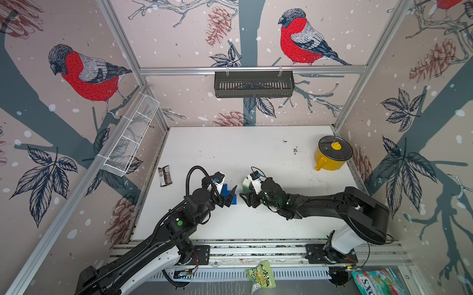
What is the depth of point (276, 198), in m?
0.66
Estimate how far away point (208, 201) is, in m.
0.55
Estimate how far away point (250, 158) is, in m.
1.07
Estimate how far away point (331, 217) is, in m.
0.53
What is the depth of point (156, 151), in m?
1.17
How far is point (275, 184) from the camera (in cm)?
66.6
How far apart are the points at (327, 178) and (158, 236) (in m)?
0.86
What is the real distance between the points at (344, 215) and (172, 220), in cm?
48.8
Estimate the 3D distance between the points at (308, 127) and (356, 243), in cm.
80.4
